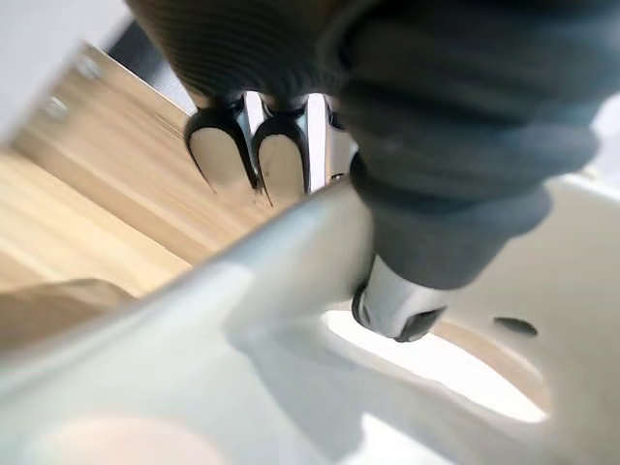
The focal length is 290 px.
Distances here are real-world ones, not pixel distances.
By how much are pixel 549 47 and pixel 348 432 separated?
0.429ft

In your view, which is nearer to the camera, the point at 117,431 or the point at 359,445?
the point at 117,431

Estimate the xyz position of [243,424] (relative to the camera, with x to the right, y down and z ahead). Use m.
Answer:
(-0.026, 0.065, 0.103)

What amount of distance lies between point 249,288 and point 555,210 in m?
0.080

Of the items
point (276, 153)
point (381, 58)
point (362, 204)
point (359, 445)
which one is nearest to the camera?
point (381, 58)

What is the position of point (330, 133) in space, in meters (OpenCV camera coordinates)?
(0.004, -0.032, 0.088)

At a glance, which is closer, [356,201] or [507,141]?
[507,141]

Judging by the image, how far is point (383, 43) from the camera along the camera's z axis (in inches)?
1.82

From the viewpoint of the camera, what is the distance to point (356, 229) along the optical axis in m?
0.076

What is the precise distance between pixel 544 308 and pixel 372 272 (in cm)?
4.6

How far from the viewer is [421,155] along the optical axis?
54 millimetres

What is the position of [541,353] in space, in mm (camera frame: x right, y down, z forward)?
(75, 38, 99)

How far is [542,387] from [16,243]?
0.730 feet

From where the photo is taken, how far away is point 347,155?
9.0 centimetres

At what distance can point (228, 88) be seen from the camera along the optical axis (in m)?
0.073

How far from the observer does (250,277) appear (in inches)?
3.11

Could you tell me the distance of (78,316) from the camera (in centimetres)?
12.2

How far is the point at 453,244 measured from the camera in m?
0.061

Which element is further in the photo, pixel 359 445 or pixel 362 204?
pixel 359 445

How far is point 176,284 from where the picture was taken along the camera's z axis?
9.2 cm

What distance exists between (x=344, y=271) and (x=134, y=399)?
8.1 centimetres

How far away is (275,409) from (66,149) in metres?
0.157

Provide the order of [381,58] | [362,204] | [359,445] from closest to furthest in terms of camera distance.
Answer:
[381,58]
[362,204]
[359,445]
